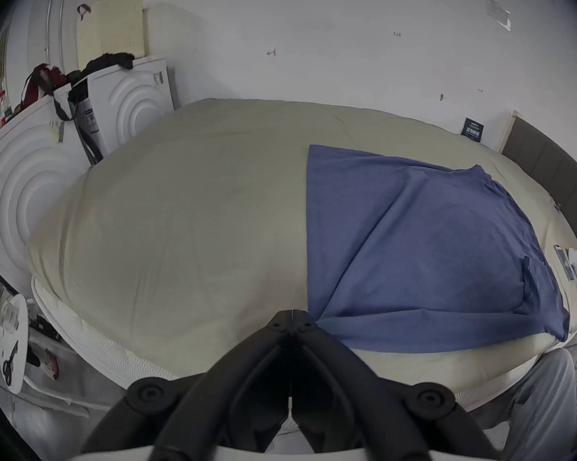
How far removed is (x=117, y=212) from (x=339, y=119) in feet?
2.418

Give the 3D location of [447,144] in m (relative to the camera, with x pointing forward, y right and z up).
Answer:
(0.615, 0.646, 0.352)

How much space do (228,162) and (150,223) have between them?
0.685ft

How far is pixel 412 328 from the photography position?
0.187 metres

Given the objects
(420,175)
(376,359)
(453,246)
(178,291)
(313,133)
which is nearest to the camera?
(376,359)

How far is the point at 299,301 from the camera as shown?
8.54 inches

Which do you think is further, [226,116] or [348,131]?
[226,116]

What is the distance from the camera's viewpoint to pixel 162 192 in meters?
0.349

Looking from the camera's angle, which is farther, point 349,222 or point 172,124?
point 172,124

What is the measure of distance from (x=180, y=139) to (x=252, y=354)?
639 millimetres

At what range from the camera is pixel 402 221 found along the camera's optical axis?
0.301 m

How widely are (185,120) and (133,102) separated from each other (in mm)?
362

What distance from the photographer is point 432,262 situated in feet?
0.810

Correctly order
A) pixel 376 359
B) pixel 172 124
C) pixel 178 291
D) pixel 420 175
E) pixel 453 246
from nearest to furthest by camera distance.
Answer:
pixel 376 359 → pixel 178 291 → pixel 453 246 → pixel 420 175 → pixel 172 124

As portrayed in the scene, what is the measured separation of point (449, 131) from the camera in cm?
89.6

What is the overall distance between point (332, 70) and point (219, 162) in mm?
881

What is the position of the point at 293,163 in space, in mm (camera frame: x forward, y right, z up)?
(413, 11, 141)

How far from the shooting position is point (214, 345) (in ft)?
0.591

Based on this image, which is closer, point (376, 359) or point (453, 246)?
point (376, 359)

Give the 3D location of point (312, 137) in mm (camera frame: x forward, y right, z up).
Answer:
(515, 64, 253)

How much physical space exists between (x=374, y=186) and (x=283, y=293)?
272 millimetres

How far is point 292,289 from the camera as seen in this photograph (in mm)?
227

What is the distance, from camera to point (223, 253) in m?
0.258
